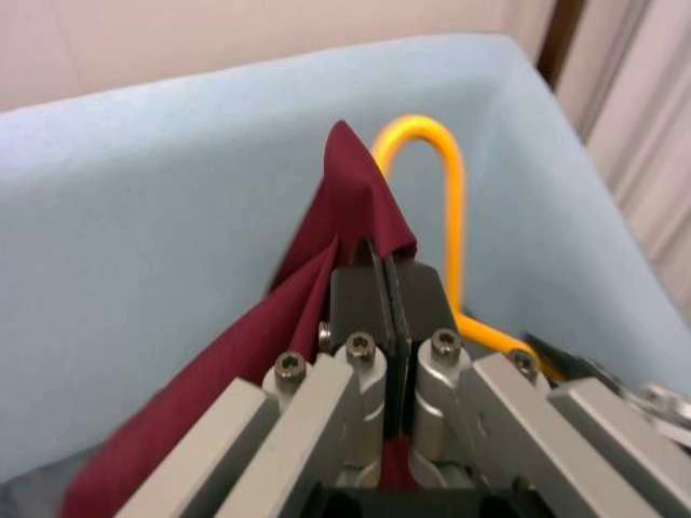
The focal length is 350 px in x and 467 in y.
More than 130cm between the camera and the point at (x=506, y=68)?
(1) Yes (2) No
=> 2
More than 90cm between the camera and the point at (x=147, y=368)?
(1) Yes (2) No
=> 2
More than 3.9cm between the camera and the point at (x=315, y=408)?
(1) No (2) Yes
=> 2
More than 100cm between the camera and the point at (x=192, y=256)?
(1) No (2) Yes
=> 1
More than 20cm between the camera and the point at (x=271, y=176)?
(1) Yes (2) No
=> 1
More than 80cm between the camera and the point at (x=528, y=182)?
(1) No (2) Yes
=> 1
